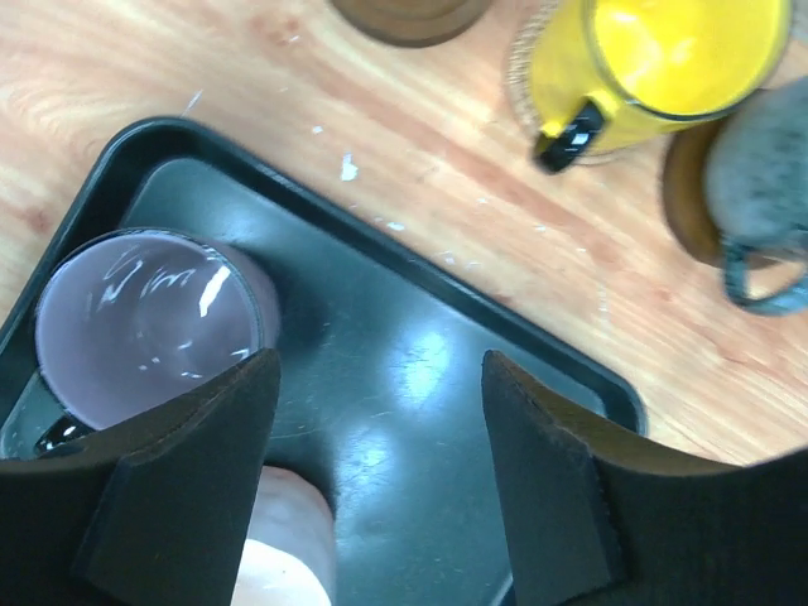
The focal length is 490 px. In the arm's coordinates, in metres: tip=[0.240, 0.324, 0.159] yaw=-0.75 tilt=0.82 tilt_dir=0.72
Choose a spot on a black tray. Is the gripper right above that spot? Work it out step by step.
Black tray: at (385, 340)
Spot straight below the gripper: (363, 321)
Error right in the picture ≈ 0.013 m
Error up in the picture ≈ -0.011 m
Picture right, in the arm's axes = (cos(yaw), sin(yaw)) = (cos(-0.75), sin(-0.75)) = (0.732, -0.682)
Picture up, in the arm's axes = (-sin(yaw), cos(yaw)) = (0.682, 0.732)
Move = error right * picture right + error up * picture up = 0.013 * (0.732, -0.682) + (-0.011) * (0.682, 0.732) = (0.002, -0.017) m
Target = tip + move = (0.240, 0.324) + (0.002, -0.017) = (0.242, 0.307) m
Distance to move = sqrt(0.002^2 + (-0.017)^2) = 0.017 m
Lined up (within 0.02 m)? 0.017 < 0.02, so yes
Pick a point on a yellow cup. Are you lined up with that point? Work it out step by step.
Yellow cup: at (604, 81)
Spot straight below the gripper: (363, 321)
Error right in the picture ≈ 0.097 m
Error up in the picture ≈ 0.108 m
Picture right, in the arm's axes = (cos(yaw), sin(yaw)) = (cos(-0.75), sin(-0.75)) = (0.732, -0.682)
Picture up, in the arm's axes = (-sin(yaw), cos(yaw)) = (0.682, 0.732)
Move = error right * picture right + error up * picture up = 0.097 * (0.732, -0.682) + 0.108 * (0.682, 0.732) = (0.145, 0.013) m
Target = tip + move = (0.240, 0.324) + (0.145, 0.013) = (0.385, 0.337) m
Distance to move = sqrt(0.145^2 + 0.013^2) = 0.146 m
Lined up (within 0.02 m)? 0.146 >= 0.02, so no
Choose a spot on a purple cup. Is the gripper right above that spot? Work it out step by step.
Purple cup: at (147, 312)
Spot straight below the gripper: (363, 321)
Error right in the picture ≈ -0.121 m
Error up in the picture ≈ 0.006 m
Picture right, in the arm's axes = (cos(yaw), sin(yaw)) = (cos(-0.75), sin(-0.75)) = (0.732, -0.682)
Picture up, in the arm's axes = (-sin(yaw), cos(yaw)) = (0.682, 0.732)
Move = error right * picture right + error up * picture up = -0.121 * (0.732, -0.682) + 0.006 * (0.682, 0.732) = (-0.084, 0.087) m
Target = tip + move = (0.240, 0.324) + (-0.084, 0.087) = (0.156, 0.411) m
Distance to move = sqrt((-0.084)^2 + 0.087^2) = 0.121 m
Lined up (within 0.02 m)? 0.121 >= 0.02, so no
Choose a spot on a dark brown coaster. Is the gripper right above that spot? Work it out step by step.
Dark brown coaster: at (394, 22)
Spot straight below the gripper: (363, 321)
Error right in the picture ≈ 0.016 m
Error up in the picture ≈ 0.166 m
Picture right, in the arm's axes = (cos(yaw), sin(yaw)) = (cos(-0.75), sin(-0.75)) = (0.732, -0.682)
Picture up, in the arm's axes = (-sin(yaw), cos(yaw)) = (0.682, 0.732)
Move = error right * picture right + error up * picture up = 0.016 * (0.732, -0.682) + 0.166 * (0.682, 0.732) = (0.125, 0.111) m
Target = tip + move = (0.240, 0.324) + (0.125, 0.111) = (0.365, 0.435) m
Distance to move = sqrt(0.125^2 + 0.111^2) = 0.167 m
Lined up (within 0.02 m)? 0.167 >= 0.02, so no
